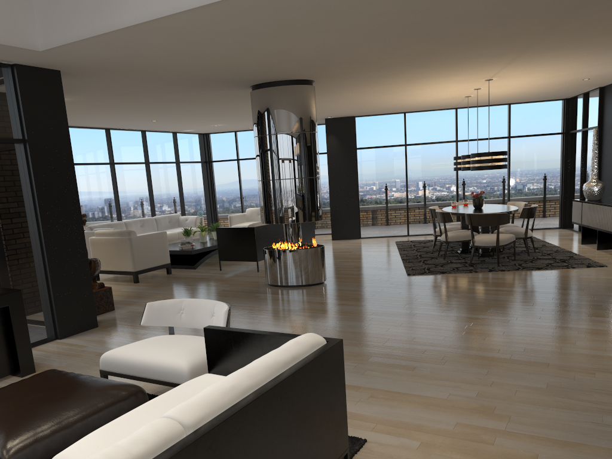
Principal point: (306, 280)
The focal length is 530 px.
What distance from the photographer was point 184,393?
2.57 metres

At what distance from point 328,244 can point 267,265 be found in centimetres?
426

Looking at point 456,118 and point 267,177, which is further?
point 456,118

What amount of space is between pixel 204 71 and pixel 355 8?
8.03 ft

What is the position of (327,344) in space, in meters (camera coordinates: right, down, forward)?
(0.10, 0.30, 2.42)

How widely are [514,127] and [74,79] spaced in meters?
9.00

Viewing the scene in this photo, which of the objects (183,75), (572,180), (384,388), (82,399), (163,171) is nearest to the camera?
(82,399)

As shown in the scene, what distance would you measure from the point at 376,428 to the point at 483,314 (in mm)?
2685

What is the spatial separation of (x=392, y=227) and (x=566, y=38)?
6779mm

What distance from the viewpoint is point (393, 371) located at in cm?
404

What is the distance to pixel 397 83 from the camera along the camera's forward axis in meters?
7.70

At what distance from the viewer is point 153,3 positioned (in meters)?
3.93

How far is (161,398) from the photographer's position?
2.51m

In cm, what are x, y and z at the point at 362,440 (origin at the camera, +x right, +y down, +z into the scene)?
(32, 91, 300)

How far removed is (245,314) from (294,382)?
13.2 feet

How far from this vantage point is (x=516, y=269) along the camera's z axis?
745cm

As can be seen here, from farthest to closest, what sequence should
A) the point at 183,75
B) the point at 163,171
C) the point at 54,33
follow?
the point at 163,171
the point at 183,75
the point at 54,33

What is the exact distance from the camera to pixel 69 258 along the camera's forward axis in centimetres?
559

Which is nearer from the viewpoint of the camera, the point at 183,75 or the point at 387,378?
the point at 387,378

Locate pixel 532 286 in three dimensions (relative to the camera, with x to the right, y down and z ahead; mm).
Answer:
(2777, 80, 6459)

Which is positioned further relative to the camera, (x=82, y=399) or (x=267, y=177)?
(x=267, y=177)

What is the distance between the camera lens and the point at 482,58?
629 cm

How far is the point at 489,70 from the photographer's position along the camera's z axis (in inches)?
279
